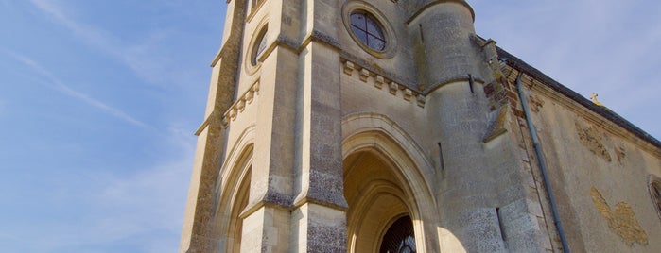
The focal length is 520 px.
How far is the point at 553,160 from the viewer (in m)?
11.2

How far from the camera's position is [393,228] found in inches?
520

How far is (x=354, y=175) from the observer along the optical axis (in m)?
13.2

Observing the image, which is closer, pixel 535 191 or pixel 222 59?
pixel 535 191

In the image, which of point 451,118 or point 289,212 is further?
point 451,118

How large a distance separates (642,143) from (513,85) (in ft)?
22.2

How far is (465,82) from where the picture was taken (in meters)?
11.2

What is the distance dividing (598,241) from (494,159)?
3.15 meters

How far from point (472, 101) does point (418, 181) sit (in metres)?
2.12

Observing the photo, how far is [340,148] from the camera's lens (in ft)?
28.2

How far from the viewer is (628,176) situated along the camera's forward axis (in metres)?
13.9

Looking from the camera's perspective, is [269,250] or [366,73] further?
[366,73]

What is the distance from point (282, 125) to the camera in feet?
28.6

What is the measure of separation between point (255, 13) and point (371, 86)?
15.5ft

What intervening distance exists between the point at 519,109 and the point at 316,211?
19.3 feet

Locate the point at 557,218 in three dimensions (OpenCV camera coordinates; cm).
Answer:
(429, 174, 976)

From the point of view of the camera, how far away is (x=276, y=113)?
8.77 m

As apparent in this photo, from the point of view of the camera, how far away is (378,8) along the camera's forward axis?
12.7 metres

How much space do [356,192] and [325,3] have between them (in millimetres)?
5068

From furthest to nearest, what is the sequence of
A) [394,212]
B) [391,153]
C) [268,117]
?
[394,212] → [391,153] → [268,117]

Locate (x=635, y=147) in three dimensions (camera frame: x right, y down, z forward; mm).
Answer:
(9107, 634, 15383)

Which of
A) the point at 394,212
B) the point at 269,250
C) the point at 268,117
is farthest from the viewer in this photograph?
the point at 394,212

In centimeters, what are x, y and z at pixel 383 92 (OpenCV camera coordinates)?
(111, -71, 1085)
